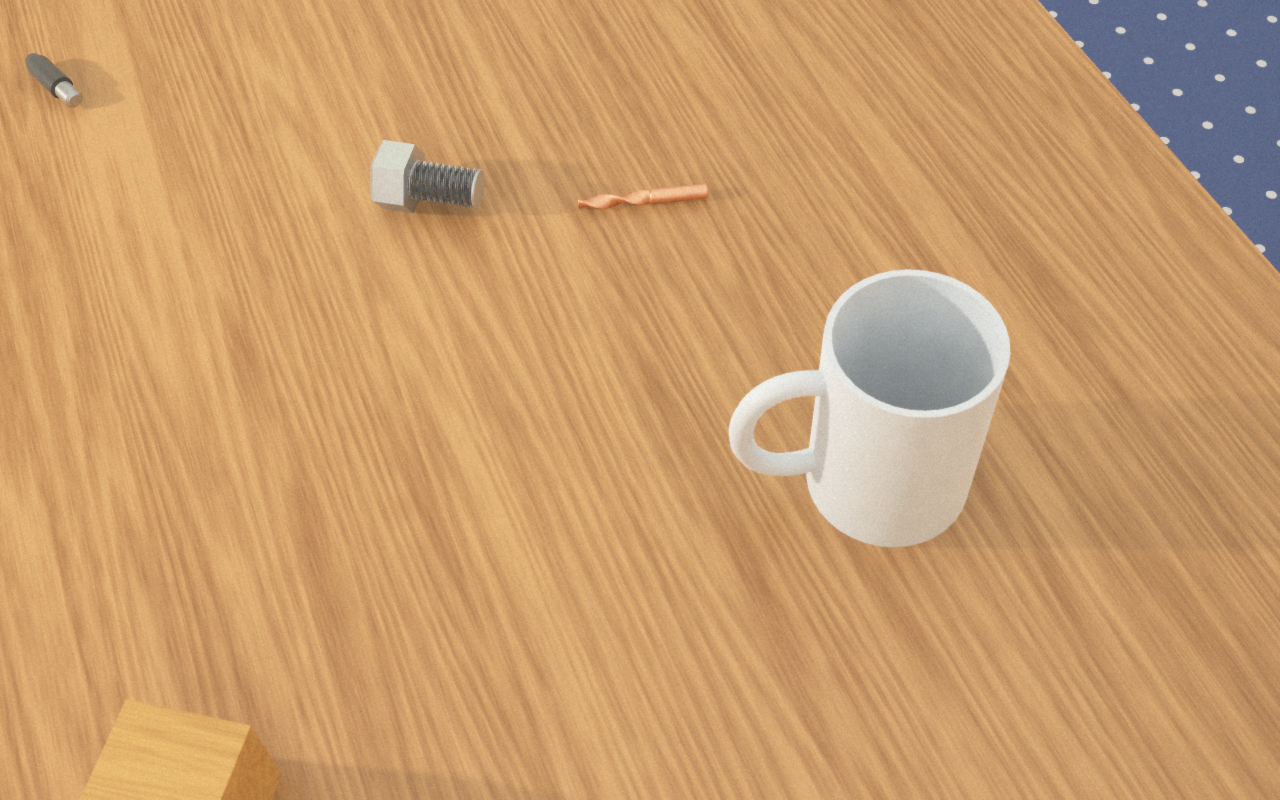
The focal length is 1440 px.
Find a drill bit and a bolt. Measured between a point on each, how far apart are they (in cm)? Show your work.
Drill bit: at (648, 196), depth ≈ 72.4 cm
Bolt: at (420, 179), depth ≈ 71.2 cm
Offset across the image ≈ 11.3 cm
Depth offset = 72.4 - 71.2 = 1.2 cm
Distance = sqrt(offset across the image^2 + depth offset^2) = sqrt(11.3^2 + 1.2^2) = 11.4 cm
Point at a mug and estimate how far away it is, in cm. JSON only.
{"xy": [877, 444], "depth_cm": 55.3}
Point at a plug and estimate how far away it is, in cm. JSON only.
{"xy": [53, 79], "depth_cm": 77.4}
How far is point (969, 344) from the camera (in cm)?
58.3
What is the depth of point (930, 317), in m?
0.59
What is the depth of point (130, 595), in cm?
61.0
